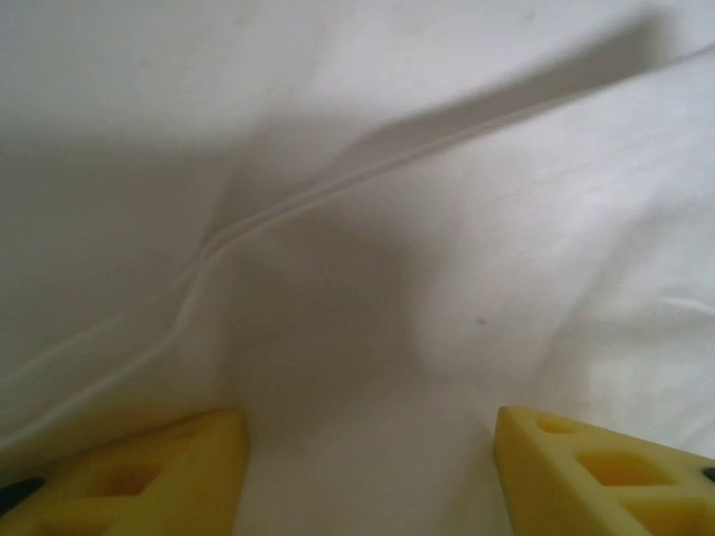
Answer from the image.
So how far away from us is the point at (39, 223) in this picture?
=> 3 inches.
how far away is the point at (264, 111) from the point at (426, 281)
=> 2 inches.
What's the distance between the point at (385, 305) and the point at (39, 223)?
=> 3 inches.
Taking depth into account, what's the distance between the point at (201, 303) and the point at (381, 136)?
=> 2 inches.
